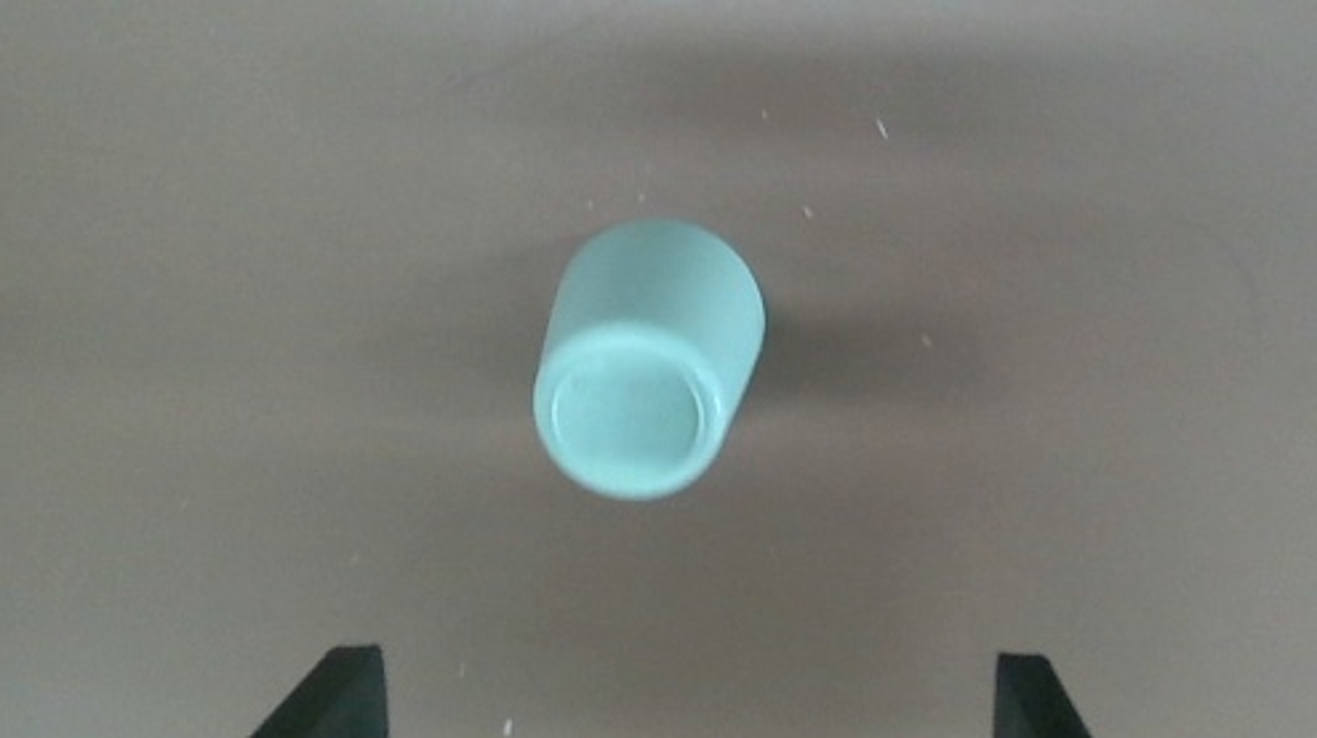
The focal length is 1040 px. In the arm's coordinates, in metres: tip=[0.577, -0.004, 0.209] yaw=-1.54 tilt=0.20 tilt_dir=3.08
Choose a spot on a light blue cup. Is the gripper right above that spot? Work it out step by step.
Light blue cup: at (651, 339)
Going straight down, the gripper lands at: (740, 312)
Gap right in the image ≈ -0.023 m
Gap up in the image ≈ 0.009 m (as if seen from straight overhead; perspective puts the point's pixel below the landing spot)
Image right, in the arm's axes = (cos(yaw), sin(yaw)) = (cos(-1.54), sin(-1.54)) = (0.031, -1.000)
Image up, in the arm's axes = (-sin(yaw), cos(yaw)) = (1.000, 0.031)
Move = gap right * image right + gap up * image up = -0.023 * (0.031, -1.000) + 0.009 * (1.000, 0.031) = (0.008, 0.023) m
New position = tip + move = (0.577, -0.004) + (0.008, 0.023) = (0.585, 0.019) m
Length of the move = sqrt(0.008^2 + 0.023^2) = 0.024 m
Lined up (within 0.02 m)? 0.024 >= 0.02, so no
